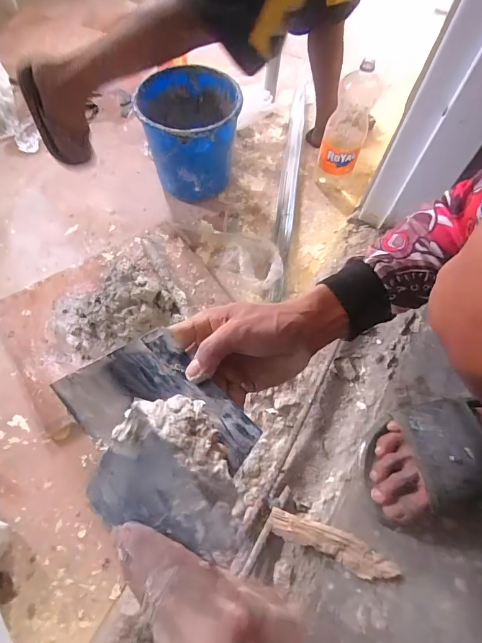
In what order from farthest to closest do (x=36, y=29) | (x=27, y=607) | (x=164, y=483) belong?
(x=36, y=29)
(x=27, y=607)
(x=164, y=483)

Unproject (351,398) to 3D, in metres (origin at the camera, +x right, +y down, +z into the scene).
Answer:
(0.155, 0.107, 0.546)

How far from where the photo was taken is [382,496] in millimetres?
461

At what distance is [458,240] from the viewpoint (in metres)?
0.357

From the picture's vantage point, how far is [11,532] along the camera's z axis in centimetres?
68.6

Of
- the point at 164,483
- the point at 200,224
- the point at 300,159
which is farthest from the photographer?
the point at 300,159

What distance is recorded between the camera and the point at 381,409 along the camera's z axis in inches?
20.83

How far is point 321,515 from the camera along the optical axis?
47.0cm

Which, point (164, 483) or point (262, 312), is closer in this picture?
point (164, 483)

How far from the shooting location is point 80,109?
0.724 meters

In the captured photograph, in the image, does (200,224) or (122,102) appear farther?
(122,102)

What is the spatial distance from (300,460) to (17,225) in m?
0.952

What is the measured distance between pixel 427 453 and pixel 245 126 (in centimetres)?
103.1

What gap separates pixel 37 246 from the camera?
954mm

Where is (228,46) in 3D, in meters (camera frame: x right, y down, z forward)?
(-0.021, -0.474, 0.608)

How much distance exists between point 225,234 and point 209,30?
0.446 metres

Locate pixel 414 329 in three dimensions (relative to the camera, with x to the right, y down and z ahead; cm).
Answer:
(25.8, 1.0, 57.4)

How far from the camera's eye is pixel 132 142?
110.5 centimetres

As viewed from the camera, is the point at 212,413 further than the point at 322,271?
No

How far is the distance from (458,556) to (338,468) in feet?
0.503

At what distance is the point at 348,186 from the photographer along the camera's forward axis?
105.6 centimetres

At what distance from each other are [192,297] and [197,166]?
32.8cm

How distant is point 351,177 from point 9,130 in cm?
110.3
